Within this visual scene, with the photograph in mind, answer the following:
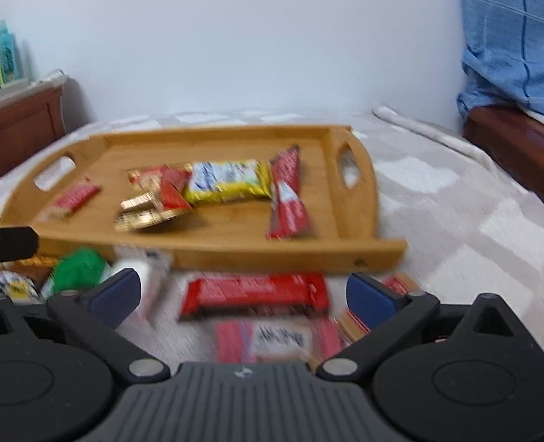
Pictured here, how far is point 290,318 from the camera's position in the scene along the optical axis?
0.19 m

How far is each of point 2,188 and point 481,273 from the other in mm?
616

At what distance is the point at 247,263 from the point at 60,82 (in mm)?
744

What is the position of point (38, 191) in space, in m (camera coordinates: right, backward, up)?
(-0.258, -0.302, 0.028)

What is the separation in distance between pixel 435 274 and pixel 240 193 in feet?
0.57

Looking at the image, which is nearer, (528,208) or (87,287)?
(87,287)

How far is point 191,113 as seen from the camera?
0.67 meters

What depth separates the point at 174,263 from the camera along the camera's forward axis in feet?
0.74

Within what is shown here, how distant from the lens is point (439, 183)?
34.1 cm

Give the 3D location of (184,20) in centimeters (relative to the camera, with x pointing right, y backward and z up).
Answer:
(-18.5, -61.0, 43.5)

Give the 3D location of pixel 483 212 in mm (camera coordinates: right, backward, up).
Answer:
(216, -289, 4)

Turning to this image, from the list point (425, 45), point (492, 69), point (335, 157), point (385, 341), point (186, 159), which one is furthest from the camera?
point (425, 45)

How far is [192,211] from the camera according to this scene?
28.4 cm

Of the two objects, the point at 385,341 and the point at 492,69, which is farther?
the point at 492,69

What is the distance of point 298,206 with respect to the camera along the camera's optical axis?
0.25 metres

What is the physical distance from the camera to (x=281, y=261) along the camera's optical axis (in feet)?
0.71

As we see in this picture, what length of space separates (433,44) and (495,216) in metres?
0.50

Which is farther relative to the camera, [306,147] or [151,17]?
[151,17]

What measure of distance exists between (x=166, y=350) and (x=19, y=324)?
138 millimetres

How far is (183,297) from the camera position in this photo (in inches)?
8.54

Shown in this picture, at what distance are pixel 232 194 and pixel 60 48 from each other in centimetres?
75.1

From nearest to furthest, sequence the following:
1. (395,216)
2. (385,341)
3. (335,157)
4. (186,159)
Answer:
(385,341), (395,216), (335,157), (186,159)

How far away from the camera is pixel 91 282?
19.8 cm
